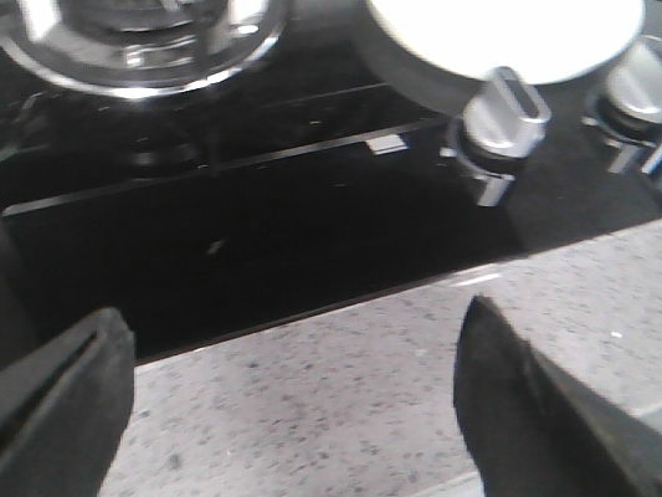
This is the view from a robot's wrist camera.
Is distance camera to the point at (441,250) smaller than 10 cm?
no
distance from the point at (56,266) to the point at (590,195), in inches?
10.8 in
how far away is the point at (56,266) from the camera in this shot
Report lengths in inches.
11.0 in
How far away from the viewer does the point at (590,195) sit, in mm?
335 mm
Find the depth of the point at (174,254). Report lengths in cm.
28.9 cm
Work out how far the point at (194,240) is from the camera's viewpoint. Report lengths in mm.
294 mm
